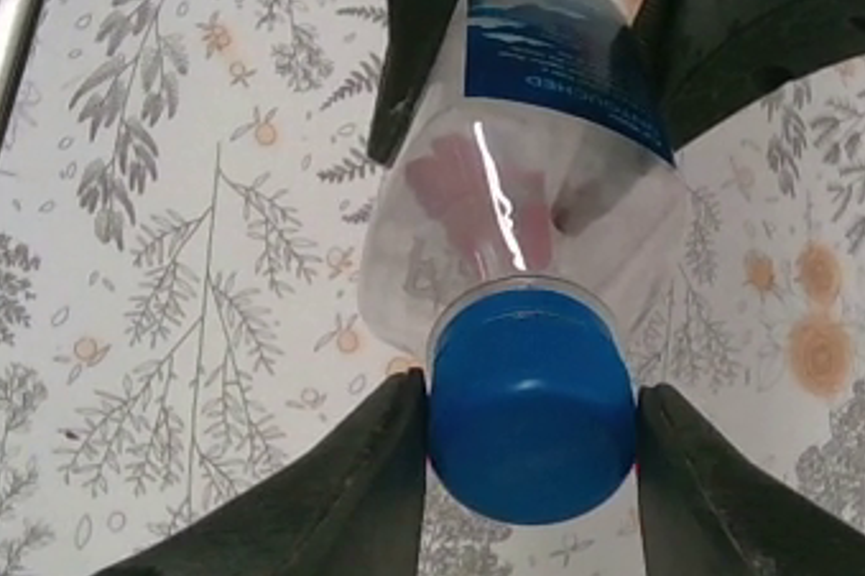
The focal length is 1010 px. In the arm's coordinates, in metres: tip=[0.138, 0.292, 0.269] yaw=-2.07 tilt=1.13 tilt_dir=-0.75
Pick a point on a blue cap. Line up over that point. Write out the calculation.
Blue cap: at (529, 375)
Going straight down, the gripper lands at: (531, 405)
Error right in the image ≈ -0.006 m
Error up in the image ≈ 0.002 m
Image right, in the arm's axes = (cos(yaw), sin(yaw)) = (cos(-2.07), sin(-2.07)) = (-0.479, -0.878)
Image up, in the arm's axes = (-sin(yaw), cos(yaw)) = (0.878, -0.479)
Move = error right * image right + error up * image up = -0.006 * (-0.479, -0.878) + 0.002 * (0.878, -0.479) = (0.005, 0.004) m
Target = tip + move = (0.138, 0.292) + (0.005, 0.004) = (0.143, 0.296) m
Length of the move = sqrt(0.005^2 + 0.004^2) = 0.006 m
Lined up before the move (within 0.02 m)? 0.006 < 0.02, so yes
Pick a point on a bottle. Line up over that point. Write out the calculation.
Bottle: at (529, 210)
Going straight down, the gripper lands at: (531, 405)
Error right in the image ≈ 0.003 m
Error up in the image ≈ 0.032 m
Image right, in the arm's axes = (cos(yaw), sin(yaw)) = (cos(-2.07), sin(-2.07)) = (-0.479, -0.878)
Image up, in the arm's axes = (-sin(yaw), cos(yaw)) = (0.878, -0.479)
Move = error right * image right + error up * image up = 0.003 * (-0.479, -0.878) + 0.032 * (0.878, -0.479) = (0.027, -0.018) m
Target = tip + move = (0.138, 0.292) + (0.027, -0.018) = (0.165, 0.274) m
Length of the move = sqrt(0.027^2 + (-0.018)^2) = 0.032 m
Lined up before the move (within 0.02 m)? 0.032 >= 0.02, so no
